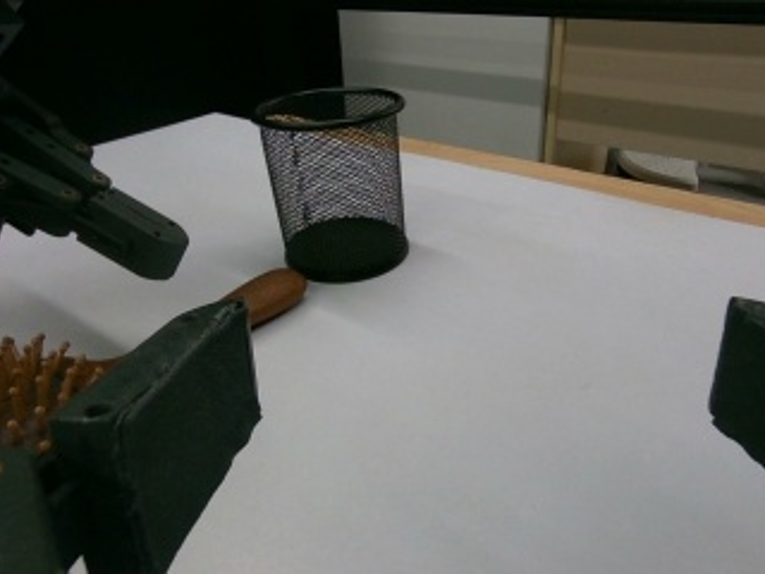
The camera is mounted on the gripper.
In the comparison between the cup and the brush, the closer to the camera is the brush.
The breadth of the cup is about 7.4 cm.
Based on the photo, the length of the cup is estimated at 12.8 cm.
